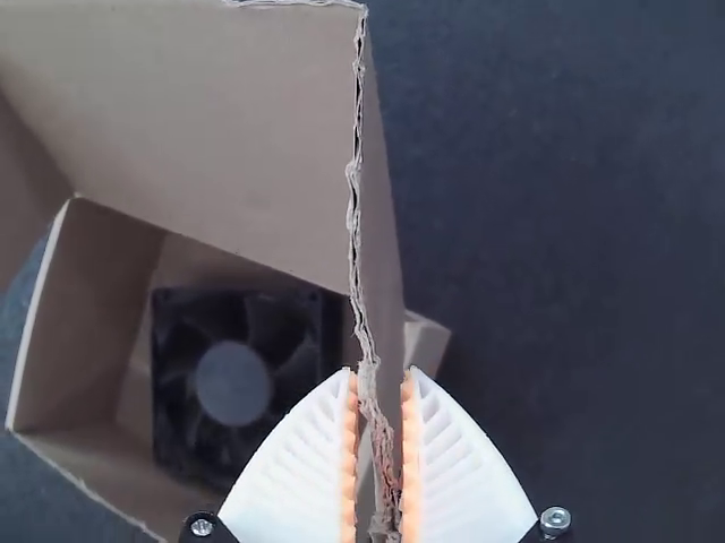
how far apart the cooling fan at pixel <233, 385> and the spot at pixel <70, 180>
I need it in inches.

approx. 4.8 in

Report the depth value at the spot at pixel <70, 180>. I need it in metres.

approx. 0.244 m

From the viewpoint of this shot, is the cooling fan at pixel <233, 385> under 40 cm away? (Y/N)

Y

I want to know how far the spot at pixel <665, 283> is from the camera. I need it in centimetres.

approx. 27.2 cm

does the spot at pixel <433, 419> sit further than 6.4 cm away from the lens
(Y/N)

Y

